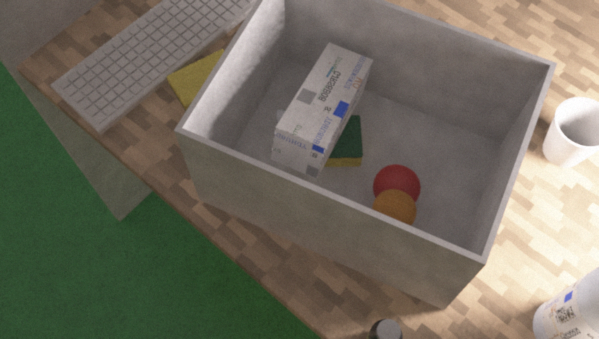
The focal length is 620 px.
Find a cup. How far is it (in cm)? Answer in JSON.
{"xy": [576, 128], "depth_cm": 99.2}
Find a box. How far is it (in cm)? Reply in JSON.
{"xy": [320, 110], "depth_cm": 86.4}
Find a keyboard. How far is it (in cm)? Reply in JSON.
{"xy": [145, 57], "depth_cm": 106.1}
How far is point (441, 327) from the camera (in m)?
0.88
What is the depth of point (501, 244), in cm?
93.6
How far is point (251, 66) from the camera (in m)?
0.92
